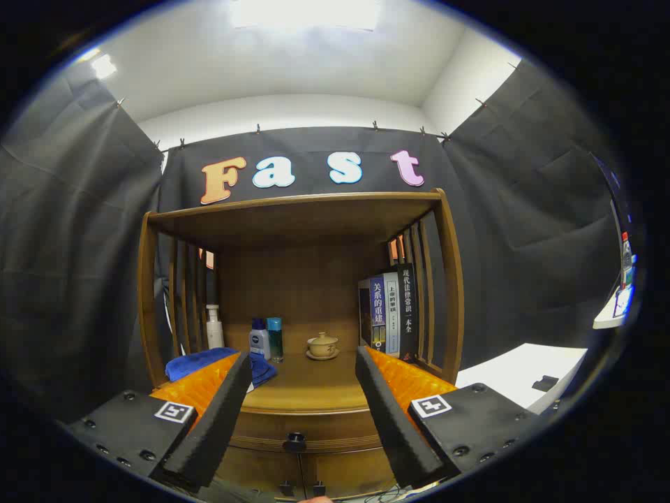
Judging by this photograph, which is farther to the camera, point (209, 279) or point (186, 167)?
point (186, 167)

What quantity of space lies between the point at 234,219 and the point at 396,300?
0.402m

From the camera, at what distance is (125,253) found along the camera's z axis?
2.511 feet

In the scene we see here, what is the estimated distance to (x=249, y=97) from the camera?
1949mm

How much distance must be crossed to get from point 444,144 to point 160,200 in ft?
7.103

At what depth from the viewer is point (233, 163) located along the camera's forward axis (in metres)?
1.236

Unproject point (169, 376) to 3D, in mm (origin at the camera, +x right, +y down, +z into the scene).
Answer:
(-309, 278, 289)

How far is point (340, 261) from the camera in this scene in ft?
2.341

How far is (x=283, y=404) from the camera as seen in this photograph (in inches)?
11.90

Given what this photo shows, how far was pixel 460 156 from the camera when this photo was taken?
141.8 centimetres

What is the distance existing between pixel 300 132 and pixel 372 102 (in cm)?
151.1

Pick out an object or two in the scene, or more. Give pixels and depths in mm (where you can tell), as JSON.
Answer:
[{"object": "white table", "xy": [520, 377]}, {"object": "small dark knob", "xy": [294, 440]}, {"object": "saucer", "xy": [315, 358], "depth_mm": 552}, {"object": "white pump bottle", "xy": [214, 327], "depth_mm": 524}, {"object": "wooden cabinet", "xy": [303, 224], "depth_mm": 489}, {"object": "blue cloth", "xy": [190, 362], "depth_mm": 336}]

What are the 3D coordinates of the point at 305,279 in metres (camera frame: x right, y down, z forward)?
(-0.090, 0.097, 0.693)

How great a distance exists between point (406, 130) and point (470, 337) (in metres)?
1.763

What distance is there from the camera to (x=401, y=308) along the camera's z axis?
19.61 inches

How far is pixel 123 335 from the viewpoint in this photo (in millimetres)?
658

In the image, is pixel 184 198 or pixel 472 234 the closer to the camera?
pixel 184 198

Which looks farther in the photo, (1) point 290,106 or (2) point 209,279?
(1) point 290,106
